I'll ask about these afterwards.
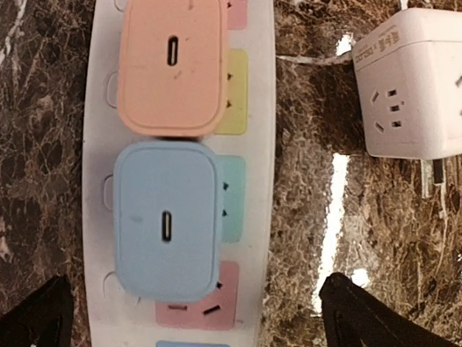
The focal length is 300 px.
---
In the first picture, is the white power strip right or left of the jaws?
left
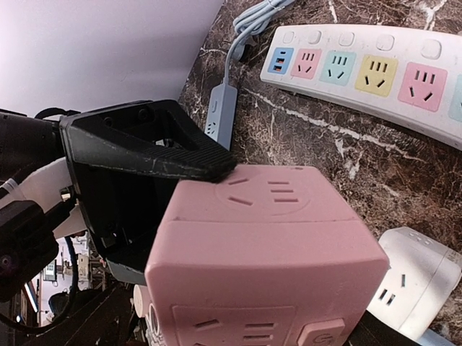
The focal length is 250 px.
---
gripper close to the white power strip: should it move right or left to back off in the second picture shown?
left
